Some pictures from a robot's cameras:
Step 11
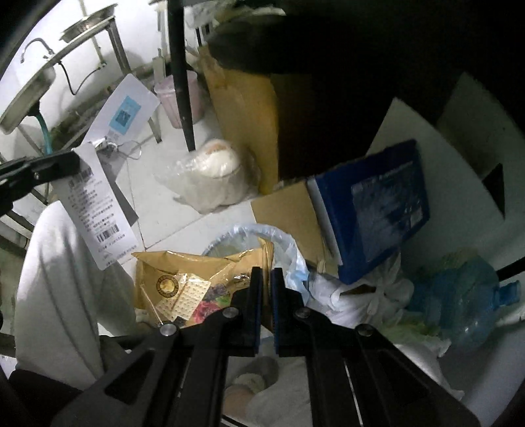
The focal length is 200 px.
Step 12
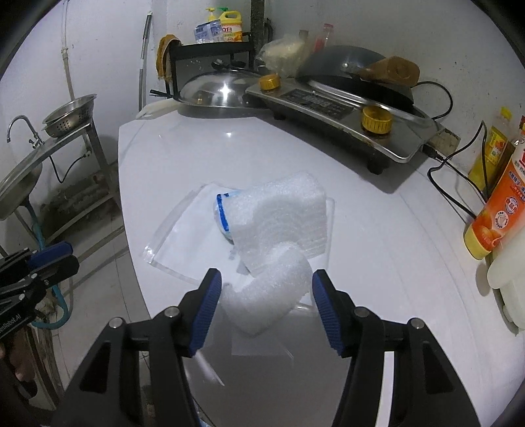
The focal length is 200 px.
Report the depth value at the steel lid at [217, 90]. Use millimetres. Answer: Close to 409 millimeters.
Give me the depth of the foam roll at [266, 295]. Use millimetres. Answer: The depth is 133 millimeters.
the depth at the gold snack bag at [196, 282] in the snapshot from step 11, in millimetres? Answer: The gold snack bag at [196, 282] in the snapshot from step 11 sits about 135 millimeters away.
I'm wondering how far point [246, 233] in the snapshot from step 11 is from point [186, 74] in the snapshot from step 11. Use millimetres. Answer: Estimated: 492 millimeters.
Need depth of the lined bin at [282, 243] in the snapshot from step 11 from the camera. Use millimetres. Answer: Roughly 407 millimeters.
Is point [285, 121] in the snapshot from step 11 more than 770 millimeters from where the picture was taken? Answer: Nope
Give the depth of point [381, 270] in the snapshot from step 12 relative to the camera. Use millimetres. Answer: About 156 millimeters from the camera.
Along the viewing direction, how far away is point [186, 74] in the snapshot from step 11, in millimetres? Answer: Depth: 441 millimeters.
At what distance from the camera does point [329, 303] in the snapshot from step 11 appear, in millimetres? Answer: It's about 369 millimeters away.
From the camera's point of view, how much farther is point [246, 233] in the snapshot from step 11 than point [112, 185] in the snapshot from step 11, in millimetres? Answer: Just about 278 millimeters.
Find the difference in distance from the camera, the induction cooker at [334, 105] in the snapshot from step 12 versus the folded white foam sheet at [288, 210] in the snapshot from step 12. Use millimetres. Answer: Estimated 120 millimeters.
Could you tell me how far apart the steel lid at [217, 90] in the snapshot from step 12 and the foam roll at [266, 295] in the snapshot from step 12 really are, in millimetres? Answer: Straight line: 475 millimeters.
